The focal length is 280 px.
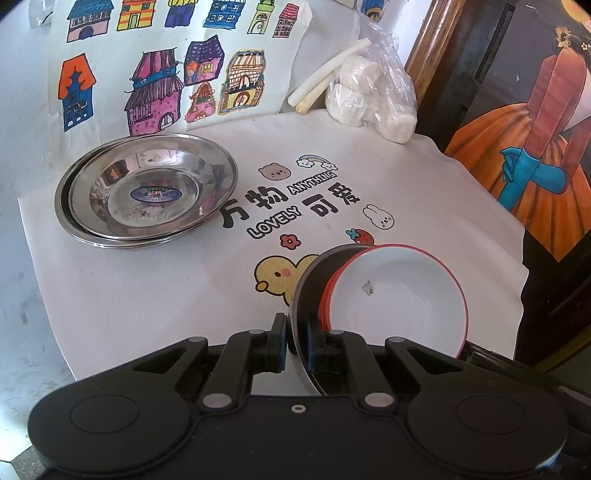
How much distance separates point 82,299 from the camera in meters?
0.153

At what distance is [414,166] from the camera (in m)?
0.462

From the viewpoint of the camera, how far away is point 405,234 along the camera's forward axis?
31.0cm

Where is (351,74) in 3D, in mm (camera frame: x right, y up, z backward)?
(97, 329, -420)

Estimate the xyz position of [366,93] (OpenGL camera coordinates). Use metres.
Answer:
(0.129, 0.303, -0.446)

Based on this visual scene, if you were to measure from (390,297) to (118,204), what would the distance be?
0.236m

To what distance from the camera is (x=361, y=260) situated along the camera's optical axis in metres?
0.161

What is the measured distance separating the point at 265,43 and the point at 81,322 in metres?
0.410

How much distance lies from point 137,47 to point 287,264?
0.922 ft

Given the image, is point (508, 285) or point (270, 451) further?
point (508, 285)

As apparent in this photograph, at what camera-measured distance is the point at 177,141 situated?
257mm

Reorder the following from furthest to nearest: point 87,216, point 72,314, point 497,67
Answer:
point 497,67 → point 87,216 → point 72,314

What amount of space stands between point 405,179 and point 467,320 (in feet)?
1.064

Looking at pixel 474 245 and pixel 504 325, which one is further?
pixel 474 245

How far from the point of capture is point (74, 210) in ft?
0.539

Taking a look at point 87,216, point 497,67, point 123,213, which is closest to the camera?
point 87,216

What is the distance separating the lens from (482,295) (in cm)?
27.9

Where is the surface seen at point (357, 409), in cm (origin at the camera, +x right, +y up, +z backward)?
(1.4, -3.6, -5.6)

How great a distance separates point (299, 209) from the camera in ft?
0.928

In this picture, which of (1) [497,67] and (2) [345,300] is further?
(1) [497,67]

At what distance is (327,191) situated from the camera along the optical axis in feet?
1.051

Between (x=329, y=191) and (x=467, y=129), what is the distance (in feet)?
2.328

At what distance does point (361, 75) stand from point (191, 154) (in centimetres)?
35.4
